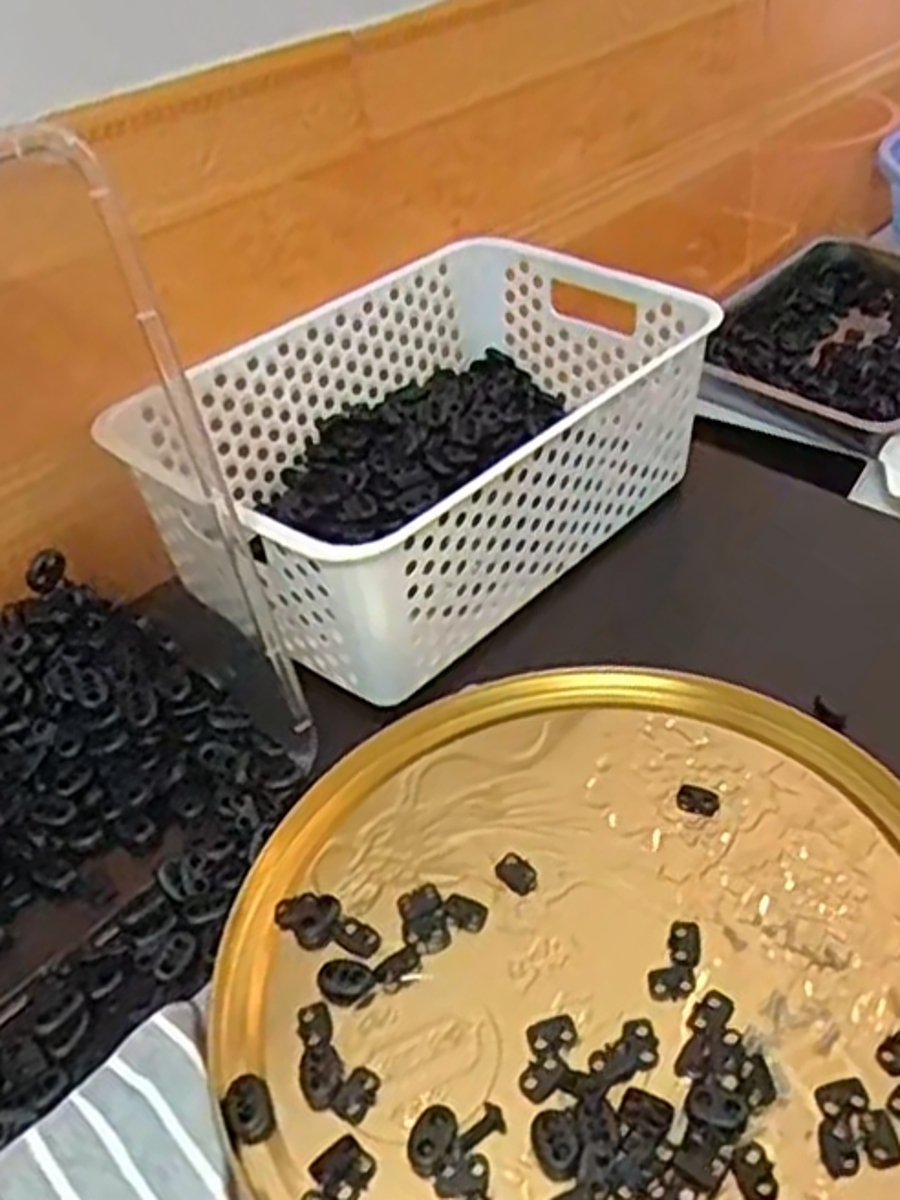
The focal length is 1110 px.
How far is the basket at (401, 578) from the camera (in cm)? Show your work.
Endpoints: (209, 608), (708, 297)
Real size ≈ 33.5 cm
Apparent size = √((708 - 209)² + (608 - 297)²) = 588 px
Distance from the camera = focal length × real size / apparent size = 1110 × 33.5 / 588 = 63.2 cm
